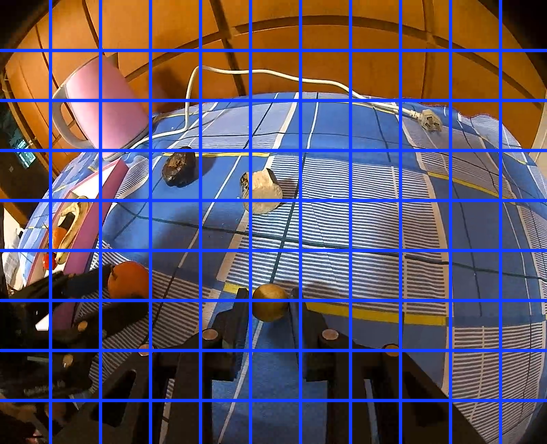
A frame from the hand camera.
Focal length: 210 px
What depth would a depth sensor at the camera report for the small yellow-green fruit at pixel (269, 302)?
111 mm
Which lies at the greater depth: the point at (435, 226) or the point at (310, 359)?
The point at (435, 226)
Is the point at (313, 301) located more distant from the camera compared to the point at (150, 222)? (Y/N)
N
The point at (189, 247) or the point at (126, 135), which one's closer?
The point at (189, 247)
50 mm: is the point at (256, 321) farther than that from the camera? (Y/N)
Y
